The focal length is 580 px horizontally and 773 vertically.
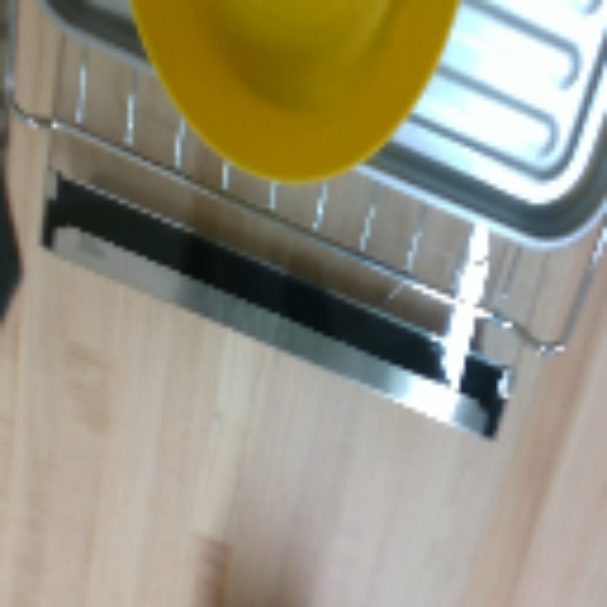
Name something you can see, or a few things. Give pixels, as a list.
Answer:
- dish (296, 82)
- wire bars (410, 248)

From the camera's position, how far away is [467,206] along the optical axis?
0.809ft

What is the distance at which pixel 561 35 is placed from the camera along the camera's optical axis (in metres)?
0.232

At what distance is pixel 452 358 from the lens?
1.012ft

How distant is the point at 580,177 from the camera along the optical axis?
0.811 ft

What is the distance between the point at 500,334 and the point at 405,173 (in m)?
0.114

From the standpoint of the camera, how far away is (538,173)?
0.249 m

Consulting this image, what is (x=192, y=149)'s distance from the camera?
0.287 m

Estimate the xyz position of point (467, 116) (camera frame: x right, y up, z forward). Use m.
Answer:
(0.067, 0.058, 0.244)

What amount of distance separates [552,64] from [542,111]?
0.55 inches

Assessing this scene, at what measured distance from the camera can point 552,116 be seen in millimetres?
242

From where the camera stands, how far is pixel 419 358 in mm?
309

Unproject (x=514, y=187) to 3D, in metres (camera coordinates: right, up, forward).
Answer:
(0.089, 0.036, 0.250)
